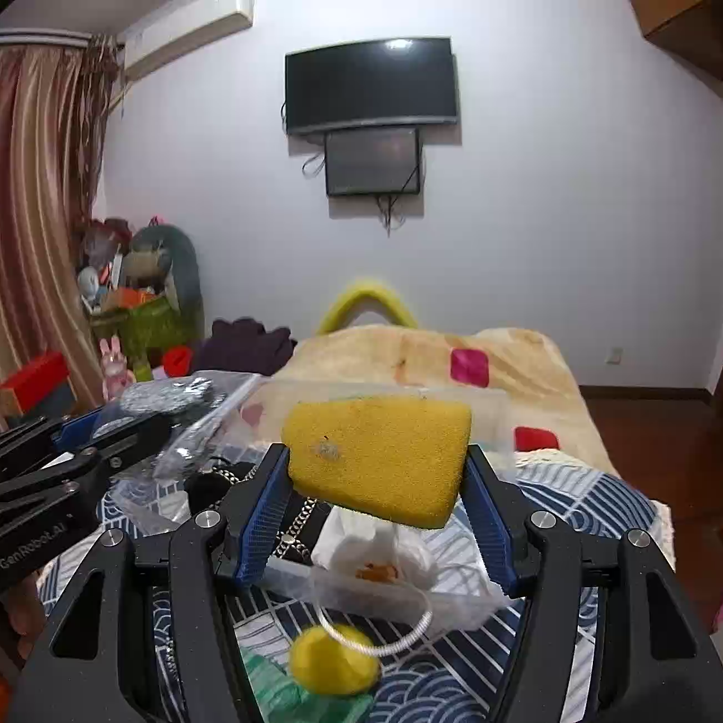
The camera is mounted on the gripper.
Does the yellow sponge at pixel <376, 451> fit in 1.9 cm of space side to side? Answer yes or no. no
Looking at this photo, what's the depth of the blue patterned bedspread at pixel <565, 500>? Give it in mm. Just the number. 213
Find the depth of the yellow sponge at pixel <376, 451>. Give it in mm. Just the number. 104
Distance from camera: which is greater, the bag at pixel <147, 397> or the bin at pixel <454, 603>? bag
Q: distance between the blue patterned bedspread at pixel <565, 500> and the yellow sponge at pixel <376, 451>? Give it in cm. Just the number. 19.3
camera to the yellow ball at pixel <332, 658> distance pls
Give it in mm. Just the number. 128
